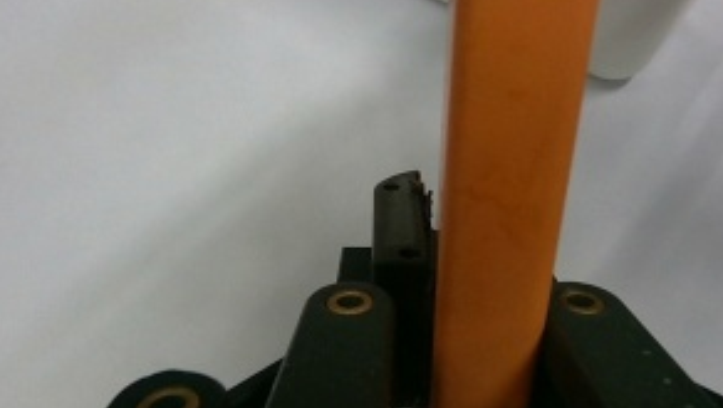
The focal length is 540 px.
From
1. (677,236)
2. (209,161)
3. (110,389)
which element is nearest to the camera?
(110,389)

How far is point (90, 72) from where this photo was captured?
277 mm

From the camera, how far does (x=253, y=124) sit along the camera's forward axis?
255mm

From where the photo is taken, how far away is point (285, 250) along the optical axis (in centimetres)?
21.9

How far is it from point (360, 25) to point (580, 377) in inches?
10.08

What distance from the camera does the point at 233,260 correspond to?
8.58 inches

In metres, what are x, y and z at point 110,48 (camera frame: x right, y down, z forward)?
(-0.132, -0.082, 0.286)

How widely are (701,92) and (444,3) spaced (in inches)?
5.48

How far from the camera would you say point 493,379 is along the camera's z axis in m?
0.071

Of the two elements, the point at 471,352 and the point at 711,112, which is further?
the point at 711,112

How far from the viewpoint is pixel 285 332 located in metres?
0.202

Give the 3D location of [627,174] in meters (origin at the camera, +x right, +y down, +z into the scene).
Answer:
(0.118, -0.013, 0.232)

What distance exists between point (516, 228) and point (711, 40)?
283 mm

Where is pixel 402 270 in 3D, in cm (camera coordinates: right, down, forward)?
(0.7, 1.1, 8.7)

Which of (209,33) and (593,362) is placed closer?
(593,362)

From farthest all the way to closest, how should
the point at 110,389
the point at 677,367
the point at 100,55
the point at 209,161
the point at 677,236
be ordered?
the point at 100,55
the point at 209,161
the point at 677,236
the point at 110,389
the point at 677,367

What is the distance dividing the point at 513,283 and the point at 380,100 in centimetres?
20.4

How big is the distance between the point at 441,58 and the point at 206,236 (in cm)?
14.6

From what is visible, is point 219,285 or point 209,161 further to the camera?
point 209,161

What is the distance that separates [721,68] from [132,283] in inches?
11.59

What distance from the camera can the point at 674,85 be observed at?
0.258 meters

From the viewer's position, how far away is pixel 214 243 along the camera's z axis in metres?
0.222

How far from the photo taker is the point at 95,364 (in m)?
0.198
